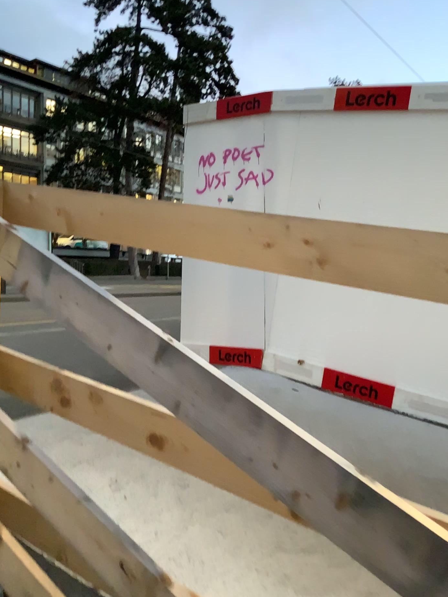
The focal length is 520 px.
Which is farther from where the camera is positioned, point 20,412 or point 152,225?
point 20,412

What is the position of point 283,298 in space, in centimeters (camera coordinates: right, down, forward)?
(45, 0, 393)

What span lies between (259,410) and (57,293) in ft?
1.83

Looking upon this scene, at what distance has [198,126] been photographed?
165 inches

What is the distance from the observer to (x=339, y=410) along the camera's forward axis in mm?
3310

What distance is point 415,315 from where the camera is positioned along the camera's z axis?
3.34 metres

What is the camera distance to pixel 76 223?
4.70 ft

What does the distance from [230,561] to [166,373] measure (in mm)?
955

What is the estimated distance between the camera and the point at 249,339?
4.08 m

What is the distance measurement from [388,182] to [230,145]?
1297 millimetres

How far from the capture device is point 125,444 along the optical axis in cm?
139

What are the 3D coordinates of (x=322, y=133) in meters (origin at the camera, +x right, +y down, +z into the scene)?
(0.70, -1.17, 3.64)

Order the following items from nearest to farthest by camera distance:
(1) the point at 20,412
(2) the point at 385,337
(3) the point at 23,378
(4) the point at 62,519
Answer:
(4) the point at 62,519 → (3) the point at 23,378 → (1) the point at 20,412 → (2) the point at 385,337

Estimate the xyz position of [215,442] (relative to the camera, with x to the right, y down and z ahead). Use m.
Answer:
(-0.02, 0.27, 0.97)

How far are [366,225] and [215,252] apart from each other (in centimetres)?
36

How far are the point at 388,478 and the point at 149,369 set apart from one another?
5.54 ft

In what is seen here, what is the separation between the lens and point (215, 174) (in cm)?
416

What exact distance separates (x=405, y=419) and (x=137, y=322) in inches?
108

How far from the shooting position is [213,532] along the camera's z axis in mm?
1805

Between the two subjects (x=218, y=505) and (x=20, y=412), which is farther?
(x=20, y=412)

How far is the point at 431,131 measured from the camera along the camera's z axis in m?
3.23

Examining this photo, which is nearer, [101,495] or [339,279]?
[339,279]

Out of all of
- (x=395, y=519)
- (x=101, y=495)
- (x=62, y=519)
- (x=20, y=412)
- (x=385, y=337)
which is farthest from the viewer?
(x=385, y=337)
